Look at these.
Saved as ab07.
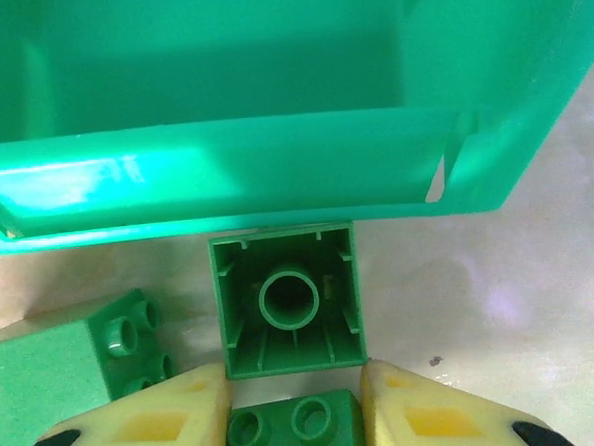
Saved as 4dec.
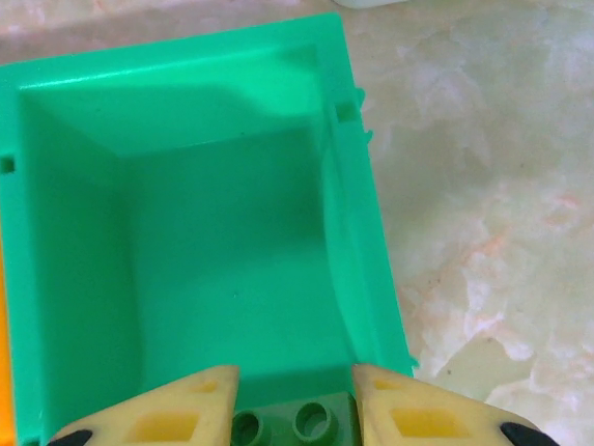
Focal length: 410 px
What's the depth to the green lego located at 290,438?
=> 0.077 meters
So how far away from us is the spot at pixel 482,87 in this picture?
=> 0.211 meters
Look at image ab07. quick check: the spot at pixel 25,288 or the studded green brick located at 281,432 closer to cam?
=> the studded green brick located at 281,432
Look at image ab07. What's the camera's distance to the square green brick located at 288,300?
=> 0.100 meters
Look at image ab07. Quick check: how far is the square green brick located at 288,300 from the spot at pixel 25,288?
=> 0.083 meters
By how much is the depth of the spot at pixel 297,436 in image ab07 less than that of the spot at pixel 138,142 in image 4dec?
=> 0.116 meters
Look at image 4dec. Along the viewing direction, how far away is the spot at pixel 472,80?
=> 0.212 meters
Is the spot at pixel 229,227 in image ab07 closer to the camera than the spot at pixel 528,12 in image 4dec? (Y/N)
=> Y
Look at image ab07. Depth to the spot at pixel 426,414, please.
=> 0.071 meters
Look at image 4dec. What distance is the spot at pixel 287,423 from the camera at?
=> 0.079 meters
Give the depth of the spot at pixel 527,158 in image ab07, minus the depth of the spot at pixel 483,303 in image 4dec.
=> -0.125 meters
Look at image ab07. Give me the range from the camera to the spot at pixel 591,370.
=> 0.122 meters
